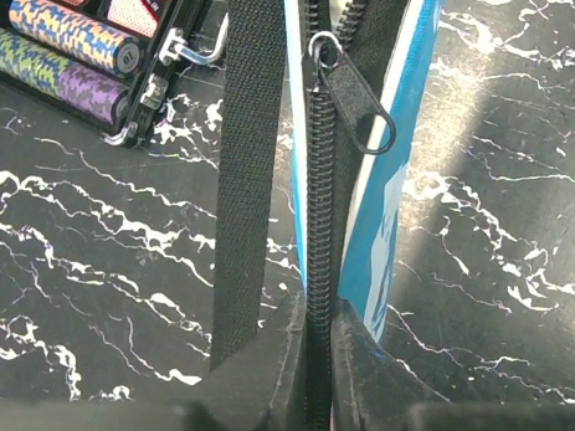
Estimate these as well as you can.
How far is the spot at (309, 317) away from the spot at (212, 76)? In centimetres, please.
43.0 cm

Give me the depth of the spot at (453, 271). In centimetres, please.
42.9 cm

From the viewpoint of this shot, is the spot at (309, 317) under 21 cm away?
yes

Tell me whether the spot at (212, 76) is closer to the camera than the spot at (455, 144).
no

what depth is the spot at (37, 56) at
In centimetres, please.
53.3 cm

How far into the scene is the spot at (54, 314), counting from the camera? In centimetres, please.
55.8 cm

